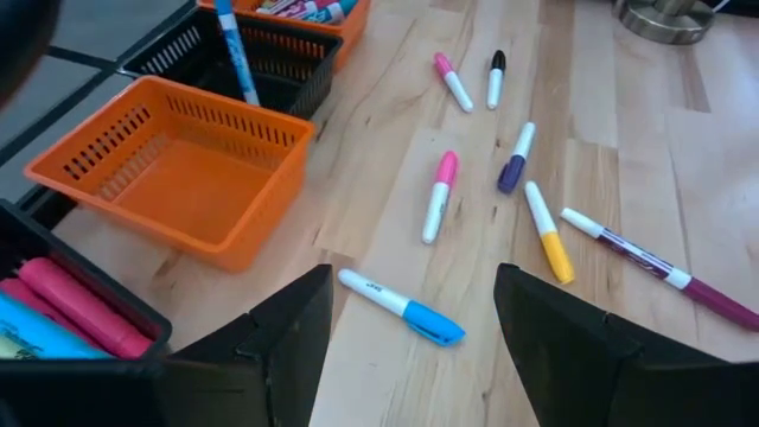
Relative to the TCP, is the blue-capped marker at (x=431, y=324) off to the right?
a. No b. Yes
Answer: b
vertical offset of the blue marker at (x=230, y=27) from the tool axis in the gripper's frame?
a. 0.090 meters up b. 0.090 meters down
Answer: a
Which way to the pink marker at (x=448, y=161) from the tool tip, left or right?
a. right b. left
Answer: a
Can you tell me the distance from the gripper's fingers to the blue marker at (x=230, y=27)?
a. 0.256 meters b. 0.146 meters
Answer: a
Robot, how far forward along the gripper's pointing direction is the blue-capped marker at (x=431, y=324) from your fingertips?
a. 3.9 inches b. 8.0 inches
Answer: a
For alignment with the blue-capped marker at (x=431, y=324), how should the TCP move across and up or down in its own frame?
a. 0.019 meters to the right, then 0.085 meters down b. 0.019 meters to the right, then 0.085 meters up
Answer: a
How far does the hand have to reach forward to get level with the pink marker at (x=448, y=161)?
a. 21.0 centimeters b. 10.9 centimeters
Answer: a
